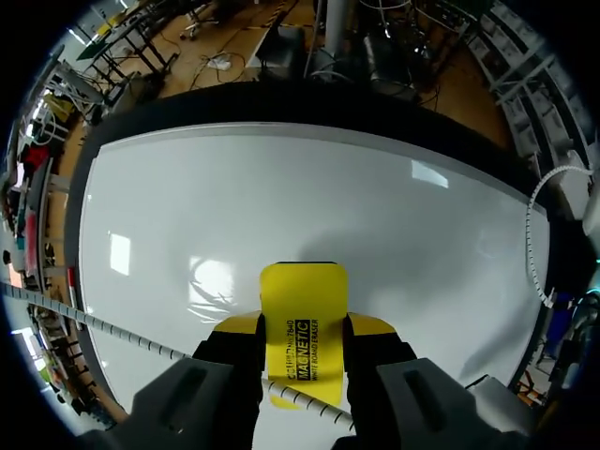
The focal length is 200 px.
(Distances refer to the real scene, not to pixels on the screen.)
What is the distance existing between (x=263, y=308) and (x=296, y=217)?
3.40 inches

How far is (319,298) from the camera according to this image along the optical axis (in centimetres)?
9.5

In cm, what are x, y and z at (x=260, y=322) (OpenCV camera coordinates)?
(-2.2, 4.6, 8.9)

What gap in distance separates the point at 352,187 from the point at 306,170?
42mm

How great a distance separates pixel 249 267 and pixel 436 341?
209mm

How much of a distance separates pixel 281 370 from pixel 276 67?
38.92 inches

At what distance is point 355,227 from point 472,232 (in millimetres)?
141

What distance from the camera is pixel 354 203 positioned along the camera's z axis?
163mm

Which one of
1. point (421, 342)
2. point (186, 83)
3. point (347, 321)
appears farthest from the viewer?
point (186, 83)

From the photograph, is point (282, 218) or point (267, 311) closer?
point (267, 311)

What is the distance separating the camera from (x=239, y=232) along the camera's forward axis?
0.16m

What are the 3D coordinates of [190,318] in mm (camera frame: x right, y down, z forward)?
(-114, 89, 159)

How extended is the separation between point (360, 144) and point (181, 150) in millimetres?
185

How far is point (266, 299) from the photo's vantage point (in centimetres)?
9.5

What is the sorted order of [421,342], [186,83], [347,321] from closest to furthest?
[347,321]
[421,342]
[186,83]

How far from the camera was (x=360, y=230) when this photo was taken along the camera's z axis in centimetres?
16.2

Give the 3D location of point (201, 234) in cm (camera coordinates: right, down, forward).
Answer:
(-9.5, 0.5, 16.4)

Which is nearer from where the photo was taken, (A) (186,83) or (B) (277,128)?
(B) (277,128)

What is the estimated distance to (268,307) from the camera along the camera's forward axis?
0.10 m

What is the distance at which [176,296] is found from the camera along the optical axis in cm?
16.1

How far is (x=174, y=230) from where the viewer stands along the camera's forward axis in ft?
0.54

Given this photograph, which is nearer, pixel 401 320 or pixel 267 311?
pixel 267 311

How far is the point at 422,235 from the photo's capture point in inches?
6.32
